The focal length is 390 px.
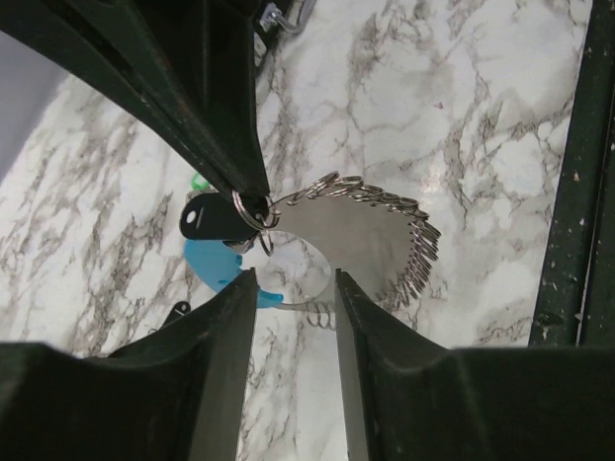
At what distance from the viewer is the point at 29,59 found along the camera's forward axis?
59.2 centimetres

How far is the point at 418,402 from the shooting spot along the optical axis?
0.048m

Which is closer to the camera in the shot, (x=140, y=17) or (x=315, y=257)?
(x=140, y=17)

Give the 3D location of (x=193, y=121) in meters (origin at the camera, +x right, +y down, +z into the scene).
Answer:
(-0.039, -0.037, 0.133)

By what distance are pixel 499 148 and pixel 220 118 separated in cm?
27.2

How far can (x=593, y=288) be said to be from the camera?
27.1 cm

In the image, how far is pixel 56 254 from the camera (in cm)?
47.8

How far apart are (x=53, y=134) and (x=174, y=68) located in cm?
56.3

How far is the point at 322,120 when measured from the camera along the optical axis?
0.405m

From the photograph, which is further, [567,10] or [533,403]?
[567,10]

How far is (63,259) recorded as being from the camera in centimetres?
47.0

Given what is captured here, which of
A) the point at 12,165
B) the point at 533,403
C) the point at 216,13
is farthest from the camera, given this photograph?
the point at 12,165

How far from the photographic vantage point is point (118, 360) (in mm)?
65

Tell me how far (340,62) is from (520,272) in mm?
285

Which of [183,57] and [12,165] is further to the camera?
[12,165]

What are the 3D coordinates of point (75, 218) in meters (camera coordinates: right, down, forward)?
(-0.293, -0.015, 0.490)

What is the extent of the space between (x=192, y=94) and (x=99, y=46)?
32mm

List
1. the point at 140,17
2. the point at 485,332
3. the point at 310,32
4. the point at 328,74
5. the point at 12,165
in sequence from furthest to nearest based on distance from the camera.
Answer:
the point at 12,165
the point at 310,32
the point at 328,74
the point at 485,332
the point at 140,17

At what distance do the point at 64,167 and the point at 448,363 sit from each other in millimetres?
617

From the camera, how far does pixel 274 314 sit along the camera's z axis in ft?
1.140

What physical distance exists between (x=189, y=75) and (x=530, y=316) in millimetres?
273

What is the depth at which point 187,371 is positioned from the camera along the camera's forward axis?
70mm

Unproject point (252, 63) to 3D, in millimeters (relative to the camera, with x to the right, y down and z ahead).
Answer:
(-23, -71, 165)
